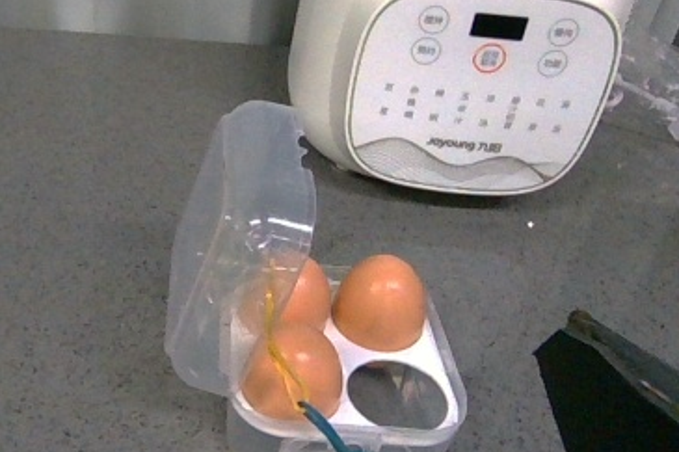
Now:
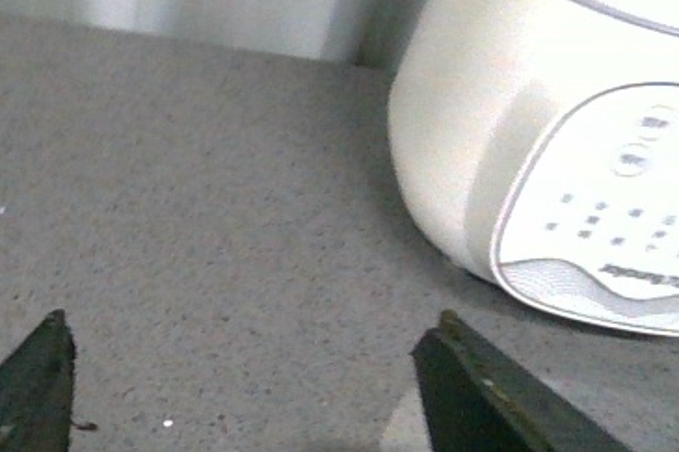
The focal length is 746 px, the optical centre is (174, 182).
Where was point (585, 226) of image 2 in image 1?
[407, 107]
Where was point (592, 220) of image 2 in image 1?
[411, 102]
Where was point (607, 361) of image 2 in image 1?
[454, 224]
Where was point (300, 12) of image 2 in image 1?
[225, 1]
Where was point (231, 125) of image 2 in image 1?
[172, 91]
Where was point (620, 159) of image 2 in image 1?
[417, 50]
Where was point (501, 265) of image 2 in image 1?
[356, 148]
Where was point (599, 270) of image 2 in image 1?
[427, 143]
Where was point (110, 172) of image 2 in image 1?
[71, 124]
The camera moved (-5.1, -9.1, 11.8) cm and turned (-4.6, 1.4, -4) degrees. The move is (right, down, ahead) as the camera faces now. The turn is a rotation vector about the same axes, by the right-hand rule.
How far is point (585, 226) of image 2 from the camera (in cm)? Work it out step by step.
In image 1: (407, 107)
Lens distortion: small
Without the rotation = (407, 107) rotated by (4.6, -1.4, 4) degrees = (396, 63)
Disparity in x = 396 - 585 = -189 px
Pixels from centre = 396 - 174 = 222 px
Depth = (focal length × move right - pixels from centre × move ahead) / disparity = (746 × (-5.1) - 222 × 11.8) / (-189) = (-3804.6 - 2619.6) / (-189) = -6424.2 / (-189) = 34.0 cm
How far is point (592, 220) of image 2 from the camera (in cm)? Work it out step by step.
In image 1: (411, 102)
Lens distortion: small
Without the rotation = (411, 102) rotated by (4.6, -1.4, 4) degrees = (401, 58)
Disparity in x = 401 - 592 = -191 px
Pixels from centre = 401 - 174 = 227 px
Depth = (focal length × move right - pixels from centre × move ahead) / disparity = (746 × (-5.1) - 227 × 11.8) / (-191) = (-3804.6 - 2678.6) / (-191) = -6483.2 / (-191) = 33.9 cm
